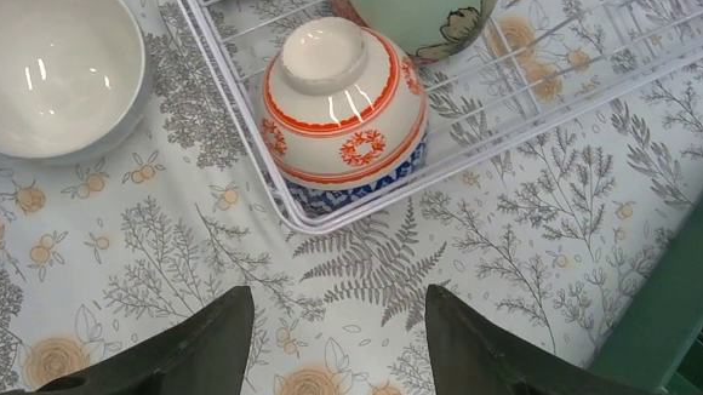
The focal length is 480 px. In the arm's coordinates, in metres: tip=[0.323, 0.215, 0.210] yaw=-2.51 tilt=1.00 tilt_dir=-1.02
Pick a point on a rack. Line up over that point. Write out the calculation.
Rack: at (647, 18)
Going straight down, the gripper lands at: (310, 296)
Offset right in the image ~ 0.279 m
Offset up in the image ~ 0.229 m
Image right, in the arm's axes = (cos(yaw), sin(yaw)) = (cos(-2.51), sin(-2.51)) = (-0.807, -0.590)
Image up, in the arm's axes = (-sin(yaw), cos(yaw)) = (0.590, -0.807)
Move = offset right * image right + offset up * image up = 0.279 * (-0.807, -0.590) + 0.229 * (0.590, -0.807) = (-0.090, -0.349) m
Goal = tip + move = (0.323, 0.215) + (-0.090, -0.349) = (0.233, -0.134) m
Length of the move = sqrt((-0.090)**2 + (-0.349)**2) = 0.360 m
Lined up before moving (within 0.02 m)? 0.360 >= 0.02, so no
